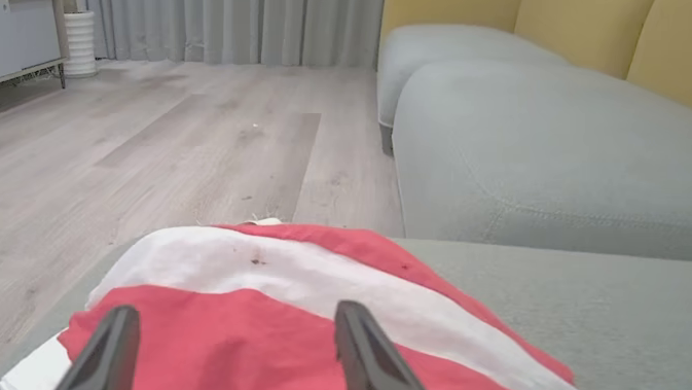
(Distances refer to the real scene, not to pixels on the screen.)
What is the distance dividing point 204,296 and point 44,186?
4.905 feet

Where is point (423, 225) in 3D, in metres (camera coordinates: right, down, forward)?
(0.128, 0.055, 0.905)

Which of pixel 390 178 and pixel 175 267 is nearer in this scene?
pixel 175 267

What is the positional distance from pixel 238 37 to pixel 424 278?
3780mm

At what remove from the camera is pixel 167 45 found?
12.299 feet

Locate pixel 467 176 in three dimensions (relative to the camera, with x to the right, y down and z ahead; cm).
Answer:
(17.0, -2.3, 79.2)

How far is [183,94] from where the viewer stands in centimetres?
271.9

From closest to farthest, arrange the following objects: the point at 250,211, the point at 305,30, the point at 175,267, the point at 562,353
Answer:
the point at 175,267 < the point at 562,353 < the point at 250,211 < the point at 305,30

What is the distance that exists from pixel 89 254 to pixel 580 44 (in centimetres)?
172.1

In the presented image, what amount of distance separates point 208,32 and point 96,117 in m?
1.726

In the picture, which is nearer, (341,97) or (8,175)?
(8,175)

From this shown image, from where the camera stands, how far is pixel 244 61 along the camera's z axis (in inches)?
149.36

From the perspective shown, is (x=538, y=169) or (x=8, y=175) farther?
(x=8, y=175)

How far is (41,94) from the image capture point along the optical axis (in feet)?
8.492

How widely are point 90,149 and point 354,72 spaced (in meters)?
2.137

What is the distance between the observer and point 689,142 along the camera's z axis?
2.931 ft

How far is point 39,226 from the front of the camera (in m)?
1.185

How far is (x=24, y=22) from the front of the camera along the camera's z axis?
2.317 metres

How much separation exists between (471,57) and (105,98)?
183.4cm

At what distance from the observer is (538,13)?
97.00 inches

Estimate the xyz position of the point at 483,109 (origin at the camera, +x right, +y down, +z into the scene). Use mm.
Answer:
(248, -154, 1045)

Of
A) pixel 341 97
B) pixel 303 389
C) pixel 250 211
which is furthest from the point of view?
pixel 341 97

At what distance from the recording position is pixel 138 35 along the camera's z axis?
3711mm
